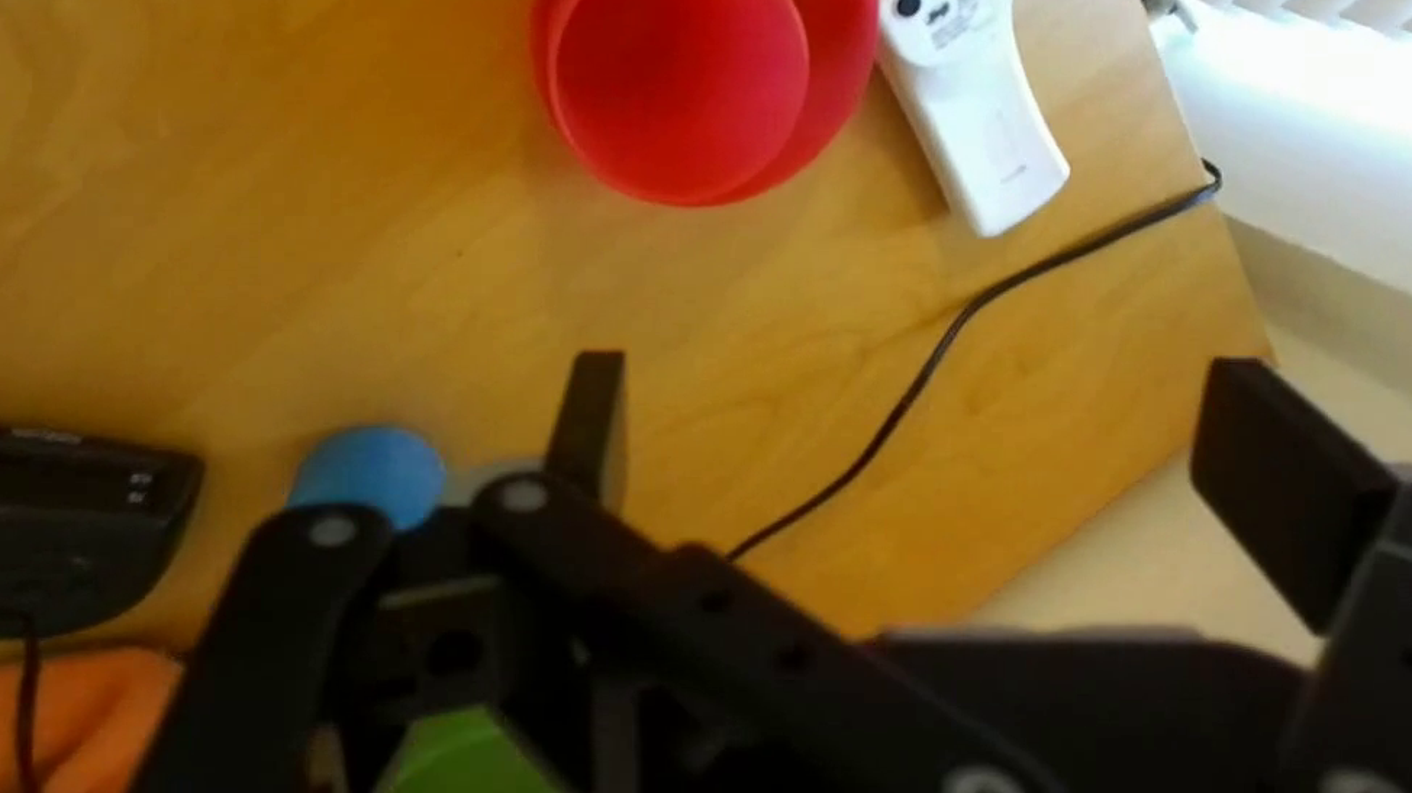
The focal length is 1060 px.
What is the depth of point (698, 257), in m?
0.43
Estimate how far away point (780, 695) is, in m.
0.08
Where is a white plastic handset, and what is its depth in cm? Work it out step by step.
Location: (950, 58)
Edges: (893, 89), (1020, 58)
Apparent size = √((1020 - 893)² + (89 - 58)²) = 131 px
True size ≈ 5.1 cm
Depth = focal length · true size / apparent size = 1060 · 5.1 / 131 = 41.3 cm
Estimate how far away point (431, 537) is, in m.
0.12
